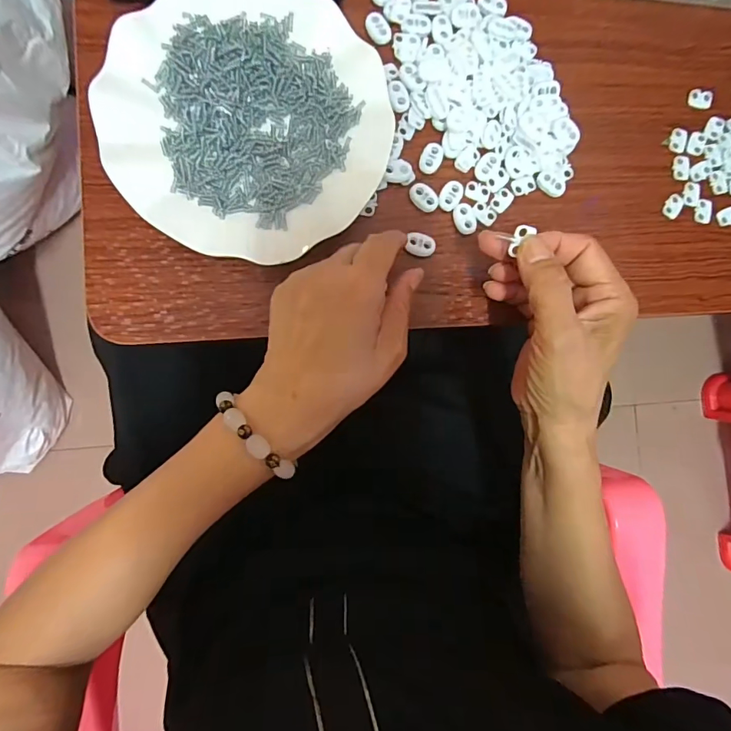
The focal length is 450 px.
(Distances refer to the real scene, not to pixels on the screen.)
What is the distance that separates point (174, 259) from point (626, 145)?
1.149 ft

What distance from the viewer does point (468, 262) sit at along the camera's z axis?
13.14 inches

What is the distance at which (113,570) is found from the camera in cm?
24.9

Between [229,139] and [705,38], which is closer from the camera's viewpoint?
[229,139]

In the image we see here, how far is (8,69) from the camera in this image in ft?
1.673

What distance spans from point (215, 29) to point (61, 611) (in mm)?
364

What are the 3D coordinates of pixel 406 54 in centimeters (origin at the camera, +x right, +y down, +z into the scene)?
(3.0, -22.6, 33.0)

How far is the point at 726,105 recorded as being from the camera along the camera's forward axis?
36.0 cm

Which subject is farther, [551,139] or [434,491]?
[434,491]

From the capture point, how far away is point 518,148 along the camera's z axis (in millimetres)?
335

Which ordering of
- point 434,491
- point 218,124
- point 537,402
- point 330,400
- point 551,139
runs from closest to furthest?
point 330,400 → point 537,402 → point 218,124 → point 551,139 → point 434,491

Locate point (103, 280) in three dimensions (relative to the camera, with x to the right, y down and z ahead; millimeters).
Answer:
(-174, -56, 301)

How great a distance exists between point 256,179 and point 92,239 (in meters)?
0.116

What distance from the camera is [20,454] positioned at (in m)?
0.688

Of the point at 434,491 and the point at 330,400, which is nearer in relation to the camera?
the point at 330,400

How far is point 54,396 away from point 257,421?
65.9cm

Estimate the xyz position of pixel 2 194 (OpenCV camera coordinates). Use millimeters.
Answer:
(-446, -210, 558)

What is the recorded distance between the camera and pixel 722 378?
0.914m

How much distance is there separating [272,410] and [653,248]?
1.019 feet

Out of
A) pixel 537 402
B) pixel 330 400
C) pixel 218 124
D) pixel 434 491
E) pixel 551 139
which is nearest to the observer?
pixel 330 400

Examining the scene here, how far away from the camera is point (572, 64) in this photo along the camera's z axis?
35.4cm

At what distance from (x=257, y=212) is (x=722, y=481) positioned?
3.522 feet

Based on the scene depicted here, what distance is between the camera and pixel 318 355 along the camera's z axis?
0.795ft
